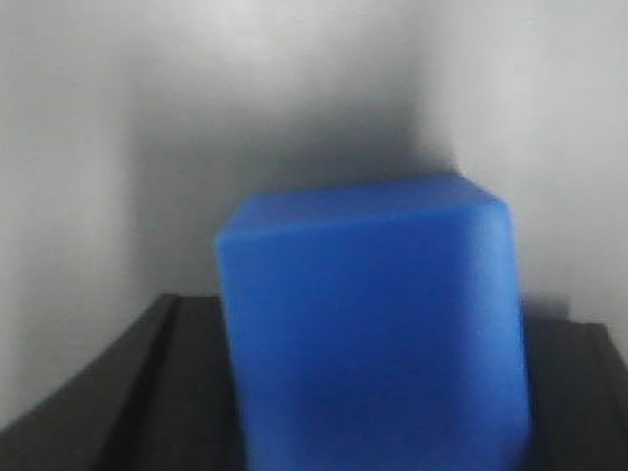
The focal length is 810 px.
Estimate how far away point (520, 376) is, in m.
0.098
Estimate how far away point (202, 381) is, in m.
0.094
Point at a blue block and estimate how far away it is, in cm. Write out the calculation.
Pixel: (373, 302)
Endpoints: (231, 357), (520, 320)
Apparent size = √((520 - 231)² + (357 - 320)²) = 291 px
True size ≈ 3.4 cm
Distance from the camera = focal length × true size / apparent size = 810 × 3.4 / 291 = 9.5 cm
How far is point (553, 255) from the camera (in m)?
0.141
